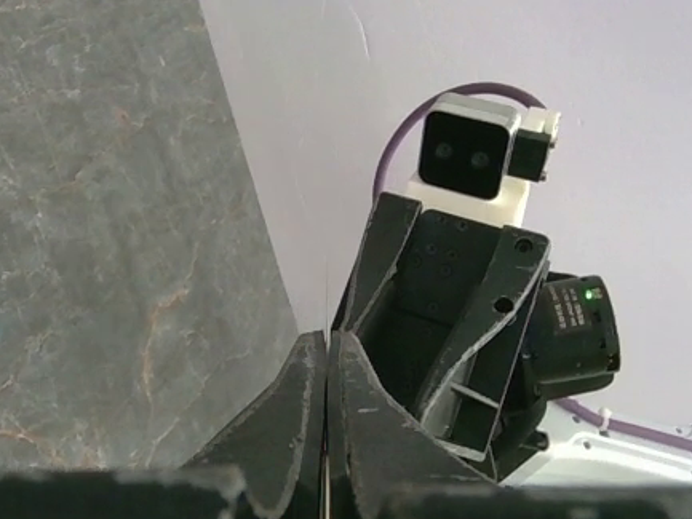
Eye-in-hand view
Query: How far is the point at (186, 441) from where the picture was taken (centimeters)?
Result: 50.5
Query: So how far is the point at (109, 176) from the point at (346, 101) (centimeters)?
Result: 35.1
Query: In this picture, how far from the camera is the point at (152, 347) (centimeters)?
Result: 49.8
